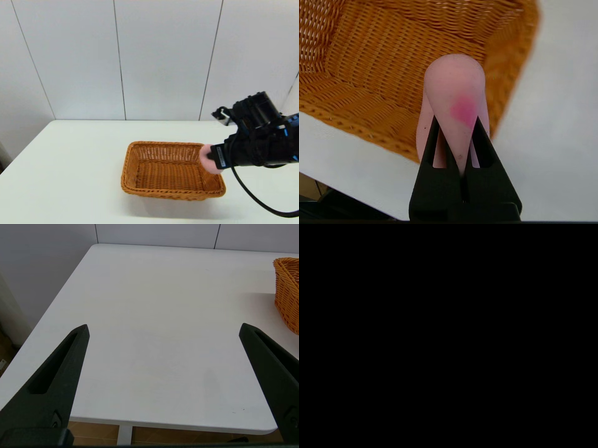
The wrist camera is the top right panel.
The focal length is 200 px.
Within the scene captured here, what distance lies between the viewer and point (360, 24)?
0.975 ft

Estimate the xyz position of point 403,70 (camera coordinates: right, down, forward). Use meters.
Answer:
(-0.066, -0.062, 0.290)

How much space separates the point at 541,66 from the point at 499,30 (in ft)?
0.279

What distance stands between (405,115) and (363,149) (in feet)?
0.309

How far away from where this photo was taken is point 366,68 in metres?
0.292

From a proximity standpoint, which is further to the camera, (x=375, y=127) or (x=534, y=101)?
(x=534, y=101)

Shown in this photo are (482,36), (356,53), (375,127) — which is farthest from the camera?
(356,53)

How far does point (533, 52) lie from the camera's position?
28.3 centimetres

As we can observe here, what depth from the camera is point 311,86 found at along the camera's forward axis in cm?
24.1

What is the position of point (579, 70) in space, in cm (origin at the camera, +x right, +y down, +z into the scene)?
(17.3, -5.6, 27.9)

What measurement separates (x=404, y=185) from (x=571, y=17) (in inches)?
12.89

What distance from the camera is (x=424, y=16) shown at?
269 mm

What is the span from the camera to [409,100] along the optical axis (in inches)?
11.33

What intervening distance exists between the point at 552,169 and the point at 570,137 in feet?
0.162

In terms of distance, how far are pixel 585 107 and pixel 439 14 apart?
226 mm

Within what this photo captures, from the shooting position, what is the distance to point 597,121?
0.275m

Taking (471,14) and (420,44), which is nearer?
(471,14)

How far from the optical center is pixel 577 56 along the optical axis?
0.279 metres

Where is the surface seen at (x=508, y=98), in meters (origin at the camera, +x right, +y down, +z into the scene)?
(0.056, -0.013, 0.194)

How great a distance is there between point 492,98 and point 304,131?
292 mm

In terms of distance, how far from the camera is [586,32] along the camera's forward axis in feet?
0.917

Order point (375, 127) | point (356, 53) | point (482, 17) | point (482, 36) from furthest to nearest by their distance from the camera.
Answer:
point (356, 53) → point (482, 36) → point (482, 17) → point (375, 127)

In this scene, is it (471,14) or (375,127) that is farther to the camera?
(471,14)
